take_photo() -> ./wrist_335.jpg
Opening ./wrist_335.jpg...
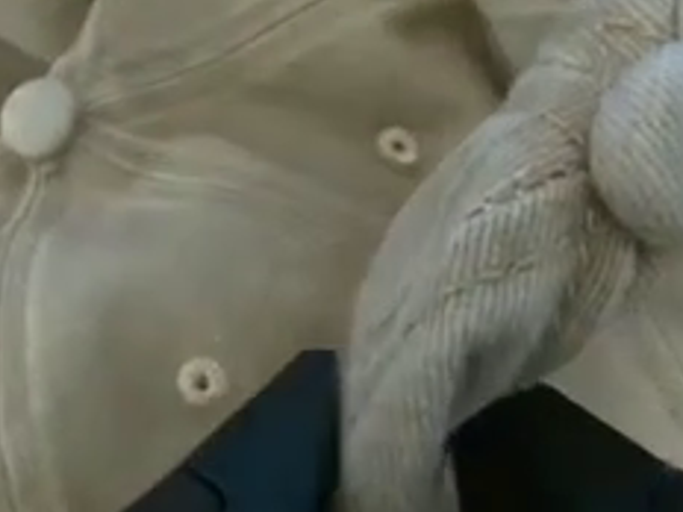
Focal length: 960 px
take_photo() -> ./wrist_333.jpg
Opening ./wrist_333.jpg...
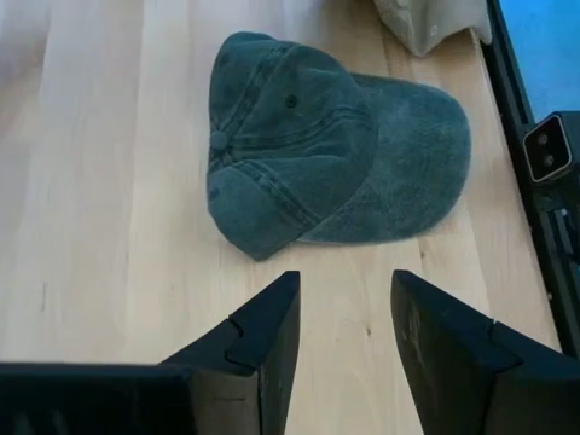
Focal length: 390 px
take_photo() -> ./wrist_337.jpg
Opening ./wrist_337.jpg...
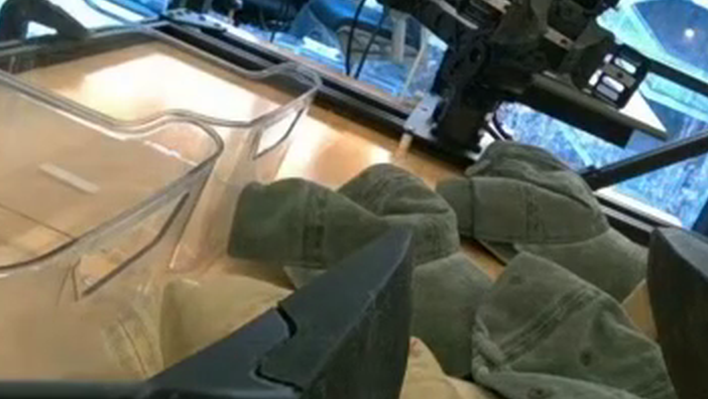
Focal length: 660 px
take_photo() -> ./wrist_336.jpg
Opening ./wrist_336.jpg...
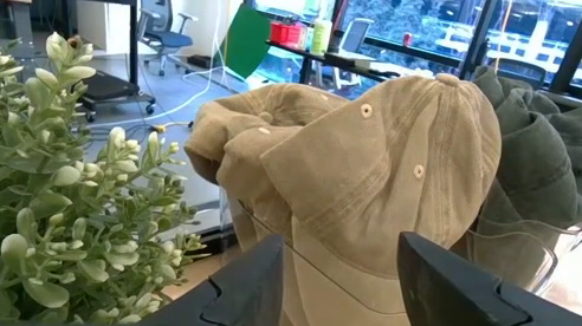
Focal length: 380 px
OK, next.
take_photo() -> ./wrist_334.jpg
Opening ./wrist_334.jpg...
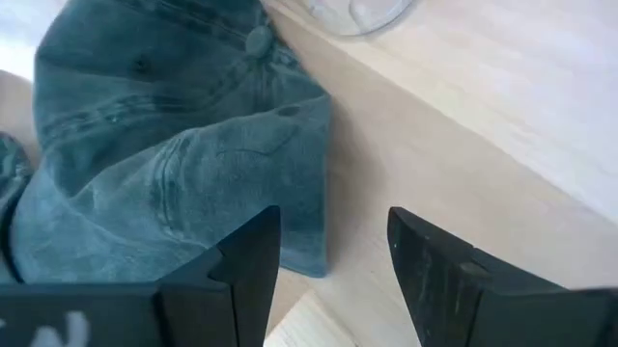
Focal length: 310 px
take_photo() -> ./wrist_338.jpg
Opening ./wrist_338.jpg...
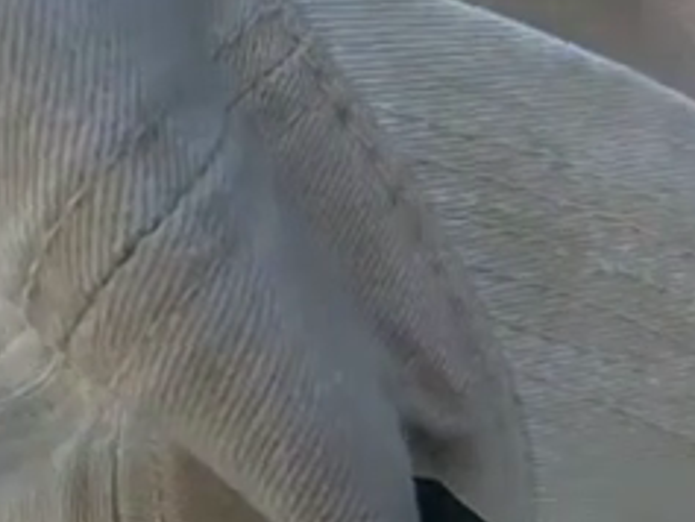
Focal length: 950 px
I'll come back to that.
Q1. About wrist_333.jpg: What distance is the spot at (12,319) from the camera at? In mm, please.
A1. 306 millimeters

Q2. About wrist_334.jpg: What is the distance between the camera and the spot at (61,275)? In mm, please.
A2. 176 millimeters

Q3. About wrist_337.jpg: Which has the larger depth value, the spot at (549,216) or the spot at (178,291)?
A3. the spot at (549,216)

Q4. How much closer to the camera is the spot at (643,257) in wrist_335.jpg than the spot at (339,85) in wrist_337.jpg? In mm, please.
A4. 727 millimeters

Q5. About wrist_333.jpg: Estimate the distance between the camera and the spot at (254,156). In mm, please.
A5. 329 millimeters

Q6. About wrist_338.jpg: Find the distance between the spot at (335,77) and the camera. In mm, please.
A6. 105 millimeters

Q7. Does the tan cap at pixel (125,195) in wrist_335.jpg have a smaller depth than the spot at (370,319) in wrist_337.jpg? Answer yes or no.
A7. no

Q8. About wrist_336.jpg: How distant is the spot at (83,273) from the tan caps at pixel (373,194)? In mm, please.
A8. 160 millimeters

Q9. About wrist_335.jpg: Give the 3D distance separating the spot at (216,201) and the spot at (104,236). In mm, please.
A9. 22 millimeters

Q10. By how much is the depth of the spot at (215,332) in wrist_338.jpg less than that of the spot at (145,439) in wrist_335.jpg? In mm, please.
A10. 76 millimeters

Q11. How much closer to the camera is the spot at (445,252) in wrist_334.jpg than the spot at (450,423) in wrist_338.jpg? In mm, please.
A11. 35 millimeters

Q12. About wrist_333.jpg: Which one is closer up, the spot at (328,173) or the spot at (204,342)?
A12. the spot at (204,342)

